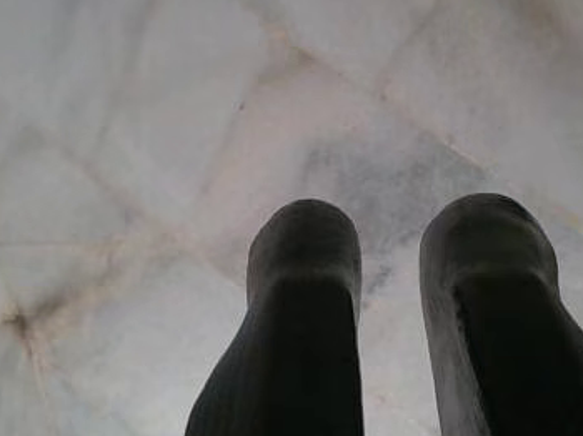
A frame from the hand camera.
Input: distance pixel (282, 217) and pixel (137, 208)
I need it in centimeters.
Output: I'd say 57.9 centimeters.
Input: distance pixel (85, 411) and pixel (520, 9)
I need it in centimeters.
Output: I'd say 56.9 centimeters.
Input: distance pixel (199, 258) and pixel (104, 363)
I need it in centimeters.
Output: I'd say 15.5 centimeters.
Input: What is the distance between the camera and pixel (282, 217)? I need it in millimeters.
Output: I'd estimate 112 millimeters.
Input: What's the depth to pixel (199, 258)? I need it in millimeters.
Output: About 653 millimeters.
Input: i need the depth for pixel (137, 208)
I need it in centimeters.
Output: About 67.1 centimeters from the camera.
